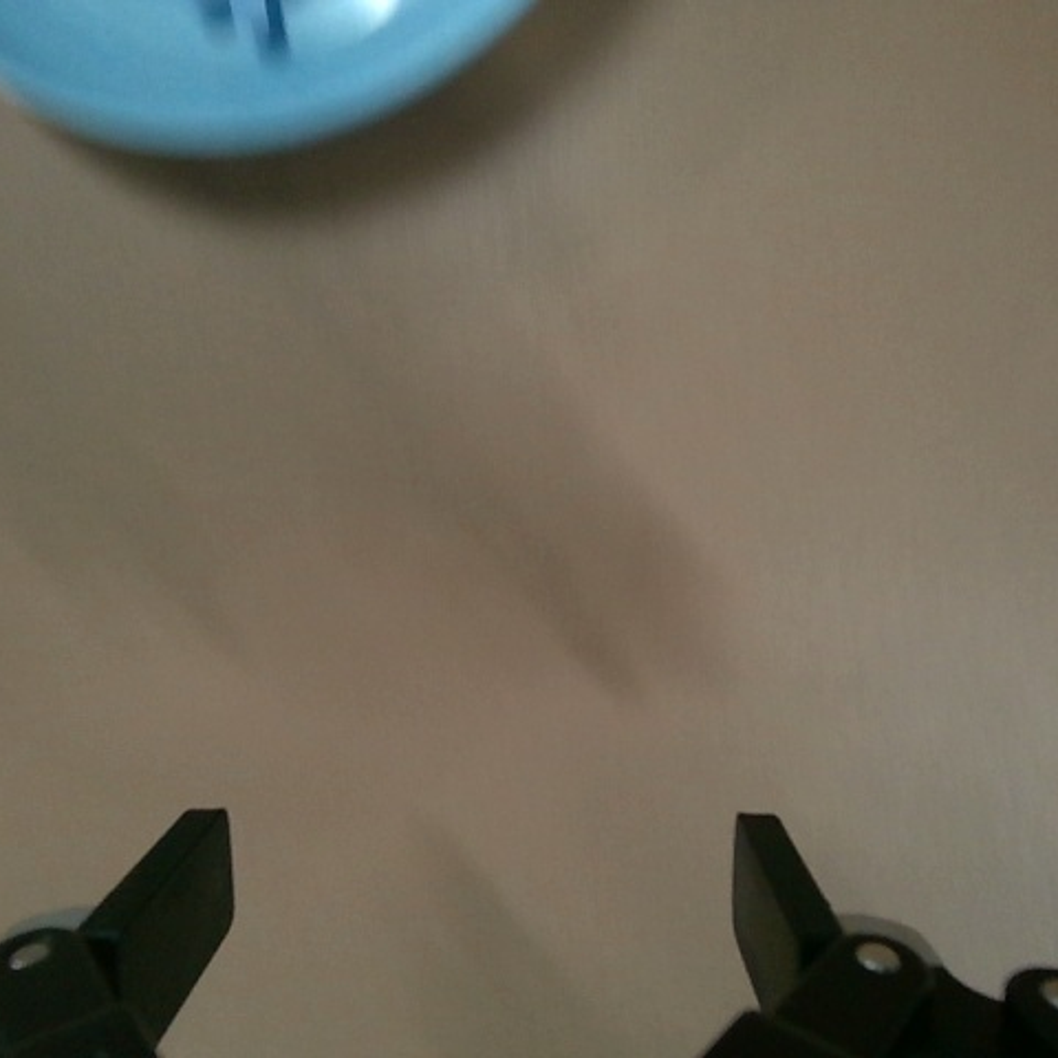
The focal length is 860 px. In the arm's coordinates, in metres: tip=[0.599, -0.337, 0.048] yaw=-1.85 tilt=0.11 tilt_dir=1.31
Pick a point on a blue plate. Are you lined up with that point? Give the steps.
Blue plate: pixel (155, 100)
Where the gripper would land: (520, 763)
Offset right in the image ≈ -0.078 m
Offset up in the image ≈ 0.161 m
Image right, in the arm's axes = (cos(yaw), sin(yaw)) = (cos(-1.85), sin(-1.85)) = (-0.276, -0.961)
Image up, in the arm's axes = (-sin(yaw), cos(yaw)) = (0.961, -0.276)
Move = offset right × image right + offset up × image up = -0.078 × (-0.276, -0.961) + 0.161 × (0.961, -0.276) = (0.176, 0.031) m
Goal = tip + move = (0.599, -0.337) + (0.176, 0.031) = (0.775, -0.306) m
Length of the move = √(0.176² + 0.031²) = 0.179 m
Lined up (within 0.02 m)? 0.179 ≥ 0.02, so no
